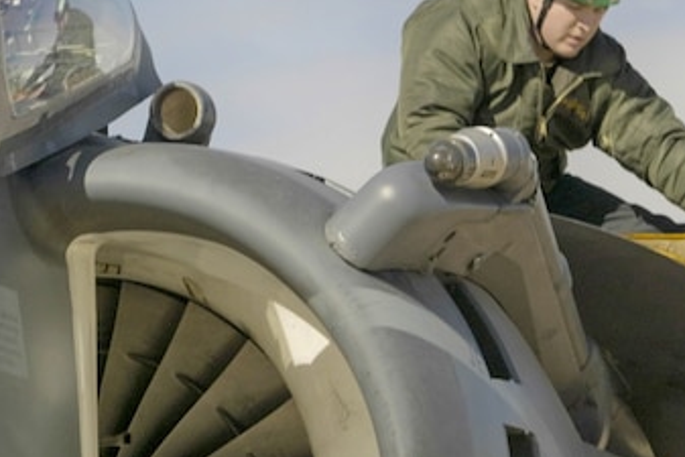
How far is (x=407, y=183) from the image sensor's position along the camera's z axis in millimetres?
4855

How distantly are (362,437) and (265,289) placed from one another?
42 cm

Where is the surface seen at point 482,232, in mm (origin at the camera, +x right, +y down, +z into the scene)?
(325, 10, 5130)

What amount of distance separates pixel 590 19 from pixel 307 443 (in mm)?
1702

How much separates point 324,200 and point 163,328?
67 cm

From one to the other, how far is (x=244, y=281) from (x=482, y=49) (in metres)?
1.51

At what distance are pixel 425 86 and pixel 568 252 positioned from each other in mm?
610

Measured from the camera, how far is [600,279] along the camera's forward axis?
6.21m

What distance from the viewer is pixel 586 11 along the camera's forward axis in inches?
247

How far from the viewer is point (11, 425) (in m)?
4.60

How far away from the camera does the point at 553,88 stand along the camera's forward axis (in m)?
6.47

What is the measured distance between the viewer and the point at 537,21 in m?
6.31

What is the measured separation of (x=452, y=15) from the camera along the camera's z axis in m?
6.31

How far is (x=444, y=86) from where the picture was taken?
617cm

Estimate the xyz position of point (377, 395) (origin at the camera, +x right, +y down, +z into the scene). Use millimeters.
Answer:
(73, 350, 4634)

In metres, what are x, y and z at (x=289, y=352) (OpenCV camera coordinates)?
(-0.12, 0.28, 5.03)

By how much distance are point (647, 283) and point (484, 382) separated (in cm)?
140

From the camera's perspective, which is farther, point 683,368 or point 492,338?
point 683,368

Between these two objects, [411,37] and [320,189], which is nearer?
[320,189]

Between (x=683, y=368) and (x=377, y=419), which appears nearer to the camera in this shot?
(x=377, y=419)

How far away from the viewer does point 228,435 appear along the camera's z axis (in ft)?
17.7
